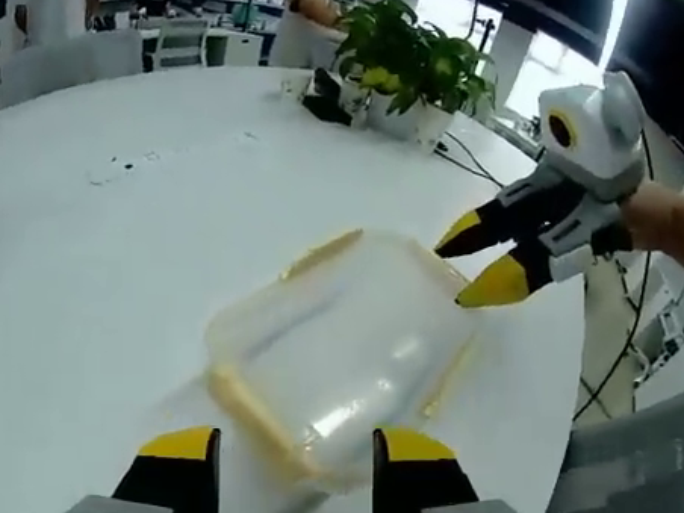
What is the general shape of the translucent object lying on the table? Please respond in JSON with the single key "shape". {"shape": "rectangular"}
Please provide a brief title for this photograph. Grippers at a White Table
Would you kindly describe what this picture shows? A translucent container with yellowish edges rests on a white table between yellow-tipped gripper jaws in the foreground and a second gripper at the right, with a leafy potted plant and an office-like room behind.
Need the farther of the round white table at pixel (x=46, y=286) and the potted plant at pixel (x=416, y=59) from the camera. Answer in JSON. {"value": "potted plant"}
